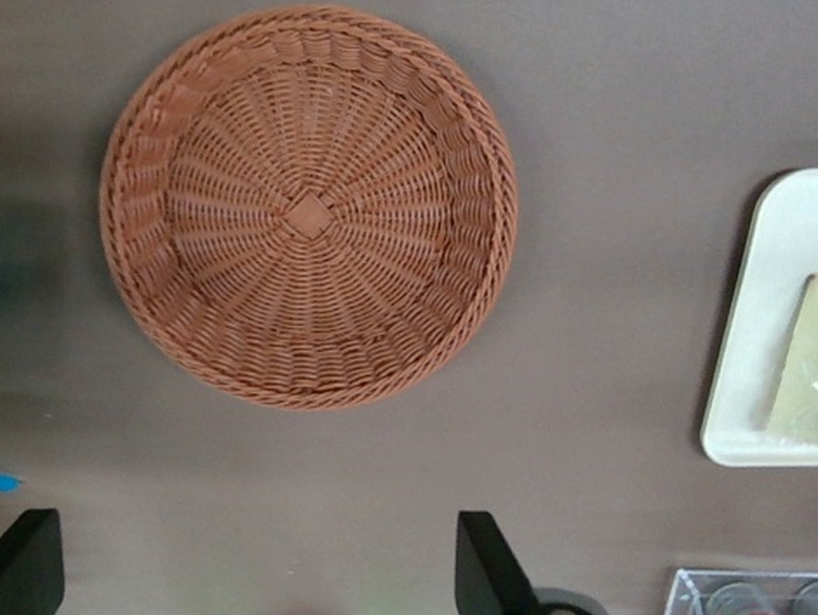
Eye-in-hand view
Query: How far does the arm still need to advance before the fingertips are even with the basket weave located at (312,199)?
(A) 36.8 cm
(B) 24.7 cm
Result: A
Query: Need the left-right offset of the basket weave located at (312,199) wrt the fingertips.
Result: right: 1.3 cm
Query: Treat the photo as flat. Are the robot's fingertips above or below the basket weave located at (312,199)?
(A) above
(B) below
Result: B
